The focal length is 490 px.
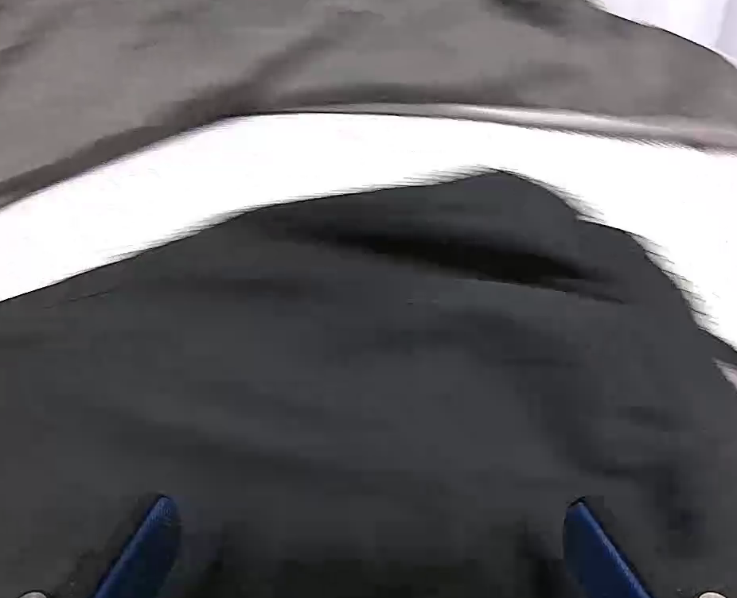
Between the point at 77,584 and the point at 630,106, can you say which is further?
the point at 630,106

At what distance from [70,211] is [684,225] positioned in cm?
40.6

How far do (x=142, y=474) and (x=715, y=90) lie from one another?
523 mm

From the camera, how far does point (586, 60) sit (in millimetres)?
346

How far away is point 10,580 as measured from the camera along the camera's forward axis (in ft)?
0.360

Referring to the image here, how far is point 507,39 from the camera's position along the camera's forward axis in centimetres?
34.8

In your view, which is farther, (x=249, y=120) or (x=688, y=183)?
(x=249, y=120)

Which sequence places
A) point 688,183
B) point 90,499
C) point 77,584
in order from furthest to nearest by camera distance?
1. point 688,183
2. point 90,499
3. point 77,584

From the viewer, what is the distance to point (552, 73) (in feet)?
1.110

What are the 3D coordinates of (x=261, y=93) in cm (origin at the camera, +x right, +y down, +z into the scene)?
(-8.6, -17.0, 37.2)

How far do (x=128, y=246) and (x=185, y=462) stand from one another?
0.165 metres

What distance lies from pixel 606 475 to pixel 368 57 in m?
0.344

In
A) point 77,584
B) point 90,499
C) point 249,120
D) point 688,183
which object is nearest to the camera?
point 77,584

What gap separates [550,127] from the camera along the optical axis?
339 mm

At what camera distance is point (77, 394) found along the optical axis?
16.0cm

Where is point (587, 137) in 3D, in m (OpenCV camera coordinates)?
(0.163, -0.126, 0.332)

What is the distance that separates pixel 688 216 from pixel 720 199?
54 millimetres

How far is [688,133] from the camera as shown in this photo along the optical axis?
332 mm

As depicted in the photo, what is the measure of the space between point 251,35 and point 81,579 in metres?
0.422

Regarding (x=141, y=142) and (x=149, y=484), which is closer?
(x=149, y=484)

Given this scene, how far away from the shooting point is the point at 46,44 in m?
0.365

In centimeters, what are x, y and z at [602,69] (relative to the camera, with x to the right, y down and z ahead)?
(19.1, -19.7, 34.4)

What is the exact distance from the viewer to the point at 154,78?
0.360m
